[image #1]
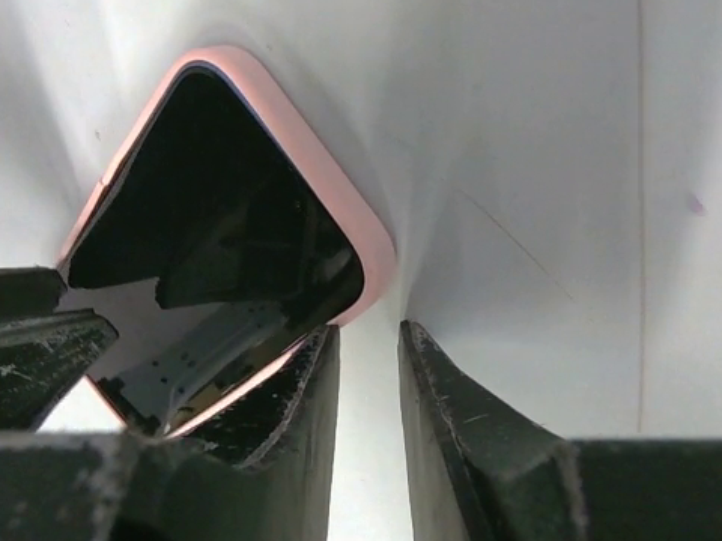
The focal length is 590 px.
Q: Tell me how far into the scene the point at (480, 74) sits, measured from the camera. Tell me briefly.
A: It's 0.115 m away.
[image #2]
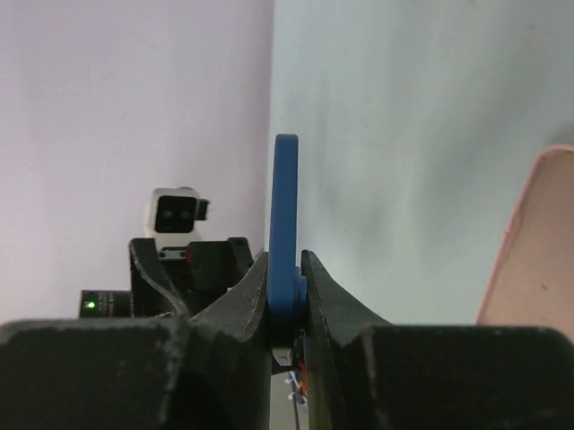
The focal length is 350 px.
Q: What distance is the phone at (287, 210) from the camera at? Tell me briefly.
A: The depth is 0.109 m.
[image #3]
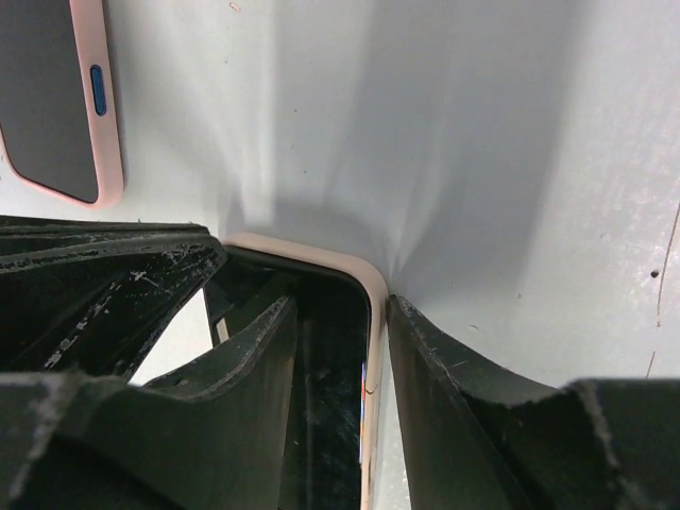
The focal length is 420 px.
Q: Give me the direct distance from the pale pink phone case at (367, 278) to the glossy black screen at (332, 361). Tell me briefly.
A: Just about 0.039 m.
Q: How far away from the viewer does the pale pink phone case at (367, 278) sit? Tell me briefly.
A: Somewhere near 0.149 m.
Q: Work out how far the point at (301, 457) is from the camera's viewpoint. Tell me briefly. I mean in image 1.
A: Maybe 0.076 m.
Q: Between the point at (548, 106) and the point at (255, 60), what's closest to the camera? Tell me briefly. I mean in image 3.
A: the point at (548, 106)
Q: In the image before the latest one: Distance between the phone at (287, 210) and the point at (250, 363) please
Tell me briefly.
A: Roughly 0.054 m in a straight line.
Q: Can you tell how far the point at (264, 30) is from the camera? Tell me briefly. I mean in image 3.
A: Somewhere near 0.141 m.
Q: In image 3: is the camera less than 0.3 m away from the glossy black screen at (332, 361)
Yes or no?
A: Yes.
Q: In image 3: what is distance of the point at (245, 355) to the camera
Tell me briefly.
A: The depth is 0.090 m.
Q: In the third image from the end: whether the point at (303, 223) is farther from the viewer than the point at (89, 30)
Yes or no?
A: No.
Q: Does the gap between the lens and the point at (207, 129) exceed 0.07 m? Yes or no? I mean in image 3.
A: Yes.
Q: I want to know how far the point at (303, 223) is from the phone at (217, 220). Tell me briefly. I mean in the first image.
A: Estimated: 0.028 m.
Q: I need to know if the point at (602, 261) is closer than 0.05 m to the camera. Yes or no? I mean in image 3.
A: No.
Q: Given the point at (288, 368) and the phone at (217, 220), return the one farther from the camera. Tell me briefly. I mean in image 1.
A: My answer is the phone at (217, 220).
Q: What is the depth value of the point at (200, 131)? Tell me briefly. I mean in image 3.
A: Its depth is about 0.166 m.
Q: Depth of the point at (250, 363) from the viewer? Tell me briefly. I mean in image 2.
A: It's 0.063 m away.
